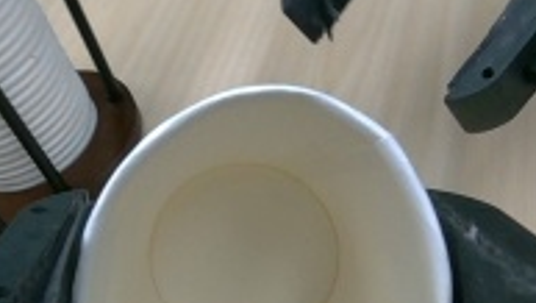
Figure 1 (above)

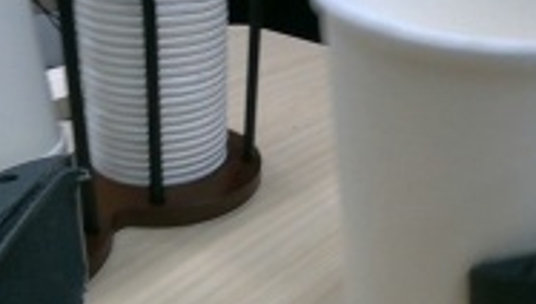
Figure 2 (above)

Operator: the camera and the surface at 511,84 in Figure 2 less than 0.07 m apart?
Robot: No
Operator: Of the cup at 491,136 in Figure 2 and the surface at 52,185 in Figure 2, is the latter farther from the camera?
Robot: No
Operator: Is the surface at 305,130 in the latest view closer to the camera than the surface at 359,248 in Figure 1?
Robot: No
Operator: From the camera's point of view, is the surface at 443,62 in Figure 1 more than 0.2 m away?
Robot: Yes
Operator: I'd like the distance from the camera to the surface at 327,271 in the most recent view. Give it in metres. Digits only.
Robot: 0.282
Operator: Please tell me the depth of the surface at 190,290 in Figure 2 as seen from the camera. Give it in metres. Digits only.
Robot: 0.268
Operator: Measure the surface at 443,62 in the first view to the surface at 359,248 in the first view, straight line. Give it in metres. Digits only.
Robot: 0.205
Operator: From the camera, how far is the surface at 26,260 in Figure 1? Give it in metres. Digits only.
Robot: 0.074
